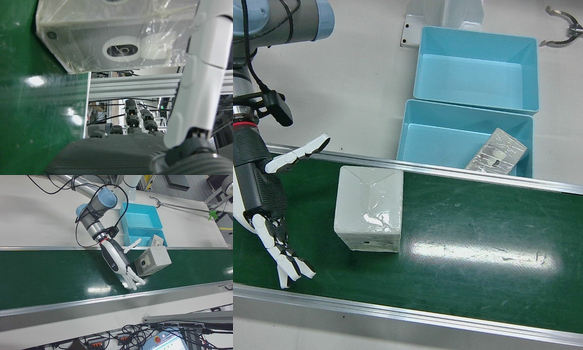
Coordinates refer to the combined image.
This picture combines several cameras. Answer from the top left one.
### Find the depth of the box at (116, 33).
Looks like 15.9 cm.

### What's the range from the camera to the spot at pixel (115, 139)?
Approximately 10.2 cm.

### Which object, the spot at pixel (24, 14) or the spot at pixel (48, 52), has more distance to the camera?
I think the spot at pixel (48, 52).

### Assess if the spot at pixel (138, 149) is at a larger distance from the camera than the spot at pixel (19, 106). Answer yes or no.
No.

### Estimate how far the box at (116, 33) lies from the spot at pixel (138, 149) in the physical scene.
Just about 10.9 cm.

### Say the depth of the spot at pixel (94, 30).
The spot at pixel (94, 30) sits about 15.5 cm away.

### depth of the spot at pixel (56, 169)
Its depth is about 7.8 cm.

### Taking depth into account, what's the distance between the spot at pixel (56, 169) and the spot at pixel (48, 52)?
Estimated: 14.1 cm.

